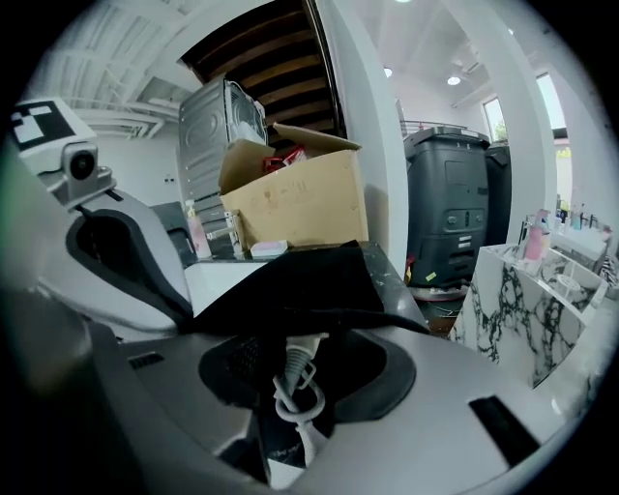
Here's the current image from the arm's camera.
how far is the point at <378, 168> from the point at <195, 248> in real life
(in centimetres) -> About 96 cm
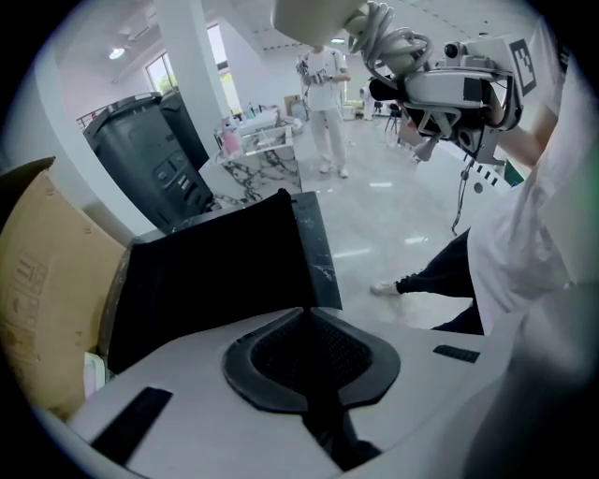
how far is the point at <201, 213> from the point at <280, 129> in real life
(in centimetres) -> About 78 cm
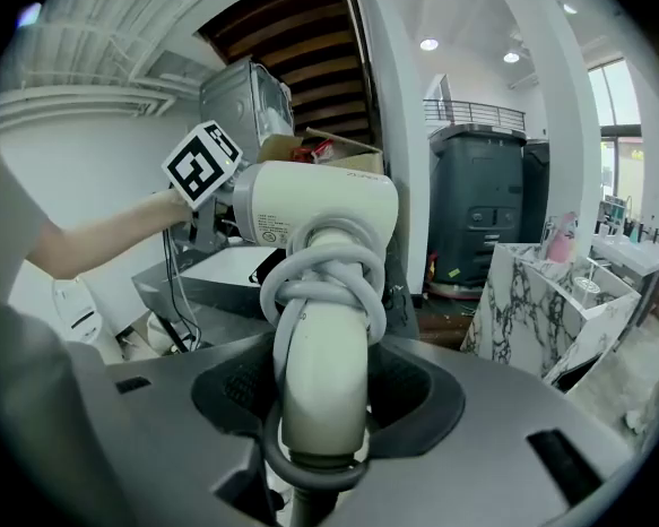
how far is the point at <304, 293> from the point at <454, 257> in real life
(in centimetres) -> About 108 cm
